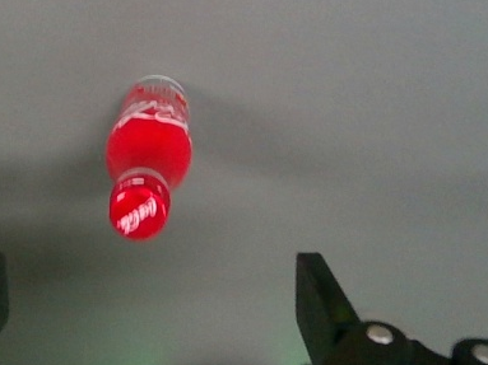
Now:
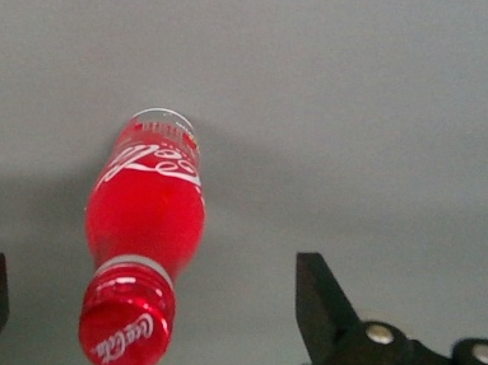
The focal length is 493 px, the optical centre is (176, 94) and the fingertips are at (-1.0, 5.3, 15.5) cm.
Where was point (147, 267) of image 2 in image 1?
[151, 174]
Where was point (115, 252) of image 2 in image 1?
[129, 168]
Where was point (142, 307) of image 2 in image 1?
[148, 193]
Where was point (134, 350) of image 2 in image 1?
[144, 222]
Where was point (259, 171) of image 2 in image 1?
[239, 123]
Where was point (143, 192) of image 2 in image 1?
[146, 132]
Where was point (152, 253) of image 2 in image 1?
[155, 168]
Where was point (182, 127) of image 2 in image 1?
[175, 90]
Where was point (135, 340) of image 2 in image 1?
[145, 216]
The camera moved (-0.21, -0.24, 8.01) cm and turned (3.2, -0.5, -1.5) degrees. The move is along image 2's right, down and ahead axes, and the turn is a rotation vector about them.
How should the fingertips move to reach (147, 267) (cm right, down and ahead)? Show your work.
Match in image 1: (151, 174)
Lens distortion: small
With the camera's turn undone = (151, 174) rotated by (-3.2, 0.5, 1.5) degrees = (153, 202)
Parallax in y = 202 - 267 = -65 px
Pixels from centre = 202 - 94 = 108 px
Depth = (focal length · move down - pixels from centre · move ahead) / parallax = (493 · (-0.24) - 108 · 8.01) / (-65) = (-118.32 - 865.08) / (-65) = -983.4 / (-65) = 15.1 cm
Right of the camera = (x - centre x) · depth / focal length = (147 - 176) · 15.1 / 493 = -0.9 cm
Down from the camera = (y - centre y) · depth / focal length = (267 - 94) · 15.1 / 493 = 5.3 cm
From the fingertips = (right, down, depth) - fingertips = (-0.9, 5.3, 15.1) - (-1.0, 5.3, 15.5) = (0.1, 0.0, -0.4) cm
Is that point where the fingertips would close? yes
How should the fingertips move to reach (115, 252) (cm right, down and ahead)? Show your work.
Match in image 1: (129, 168)
Lens distortion: small
With the camera's turn undone = (129, 168) rotated by (-3.2, 0.5, 1.5) degrees = (131, 195)
Parallax in y = 195 - 252 = -57 px
Pixels from centre = 195 - 94 = 101 px
Depth = (focal length · move down - pixels from centre · move ahead) / parallax = (493 · (-0.24) - 101 · 8.01) / (-57) = (-118.32 - 809.01) / (-57) = -927.33 / (-57) = 16.3 cm
Right of the camera = (x - centre x) · depth / focal length = (115 - 176) · 16.3 / 493 = -2.0 cm
Down from the camera = (y - centre y) · depth / focal length = (252 - 94) · 16.3 / 493 = 5.2 cm
From the fingertips = (right, down, depth) - fingertips = (-2.0, 5.2, 16.3) - (-1.0, 5.3, 15.5) = (-1.0, -0.1, 0.8) cm
Is that point where the fingertips would close? maybe
